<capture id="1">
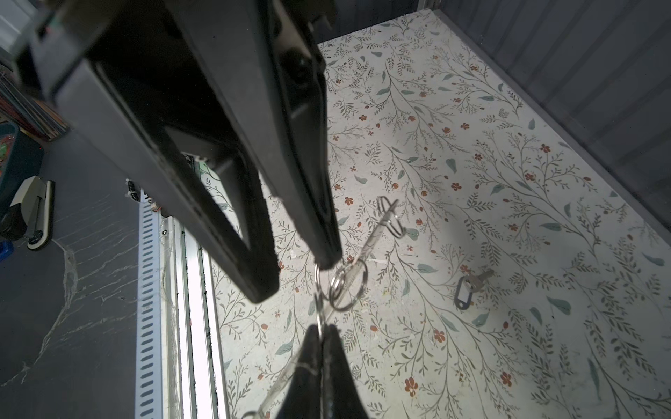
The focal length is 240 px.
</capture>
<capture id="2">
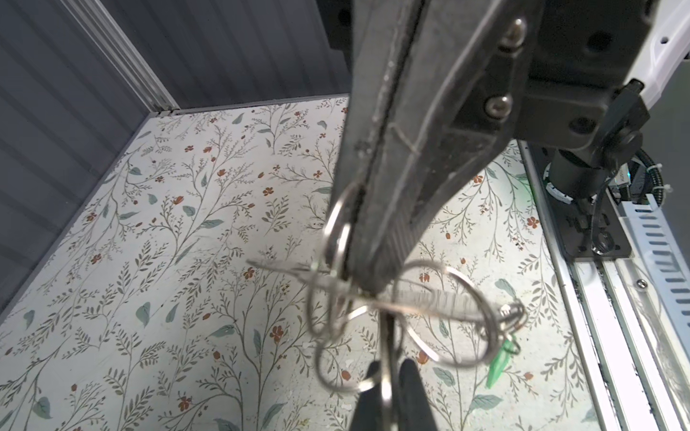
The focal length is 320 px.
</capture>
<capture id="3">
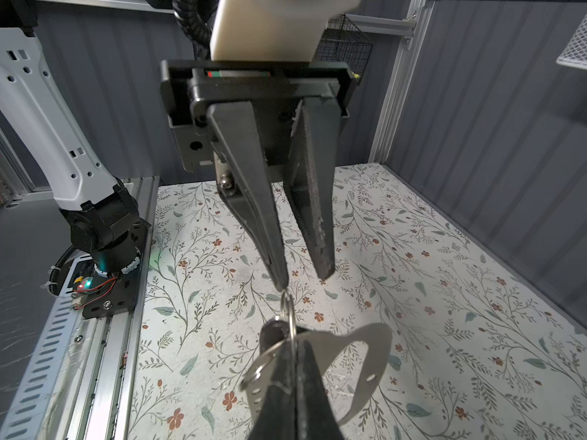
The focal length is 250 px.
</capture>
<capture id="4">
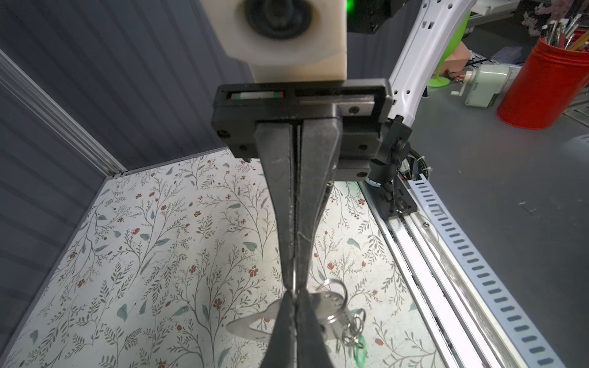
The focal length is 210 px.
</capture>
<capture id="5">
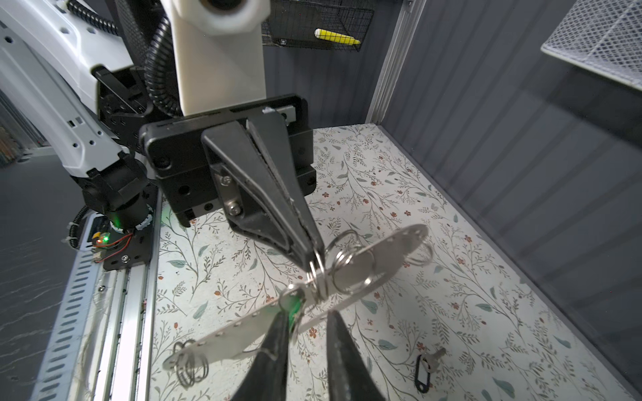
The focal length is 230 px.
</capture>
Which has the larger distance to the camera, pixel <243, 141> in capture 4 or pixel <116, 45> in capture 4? pixel <116, 45> in capture 4
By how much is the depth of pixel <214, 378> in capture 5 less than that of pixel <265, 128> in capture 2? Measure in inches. 11.4
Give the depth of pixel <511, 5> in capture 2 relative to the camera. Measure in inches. 2.3
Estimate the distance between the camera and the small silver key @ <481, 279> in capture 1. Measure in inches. 14.5
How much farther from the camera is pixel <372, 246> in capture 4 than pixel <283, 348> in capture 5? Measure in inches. 11.9
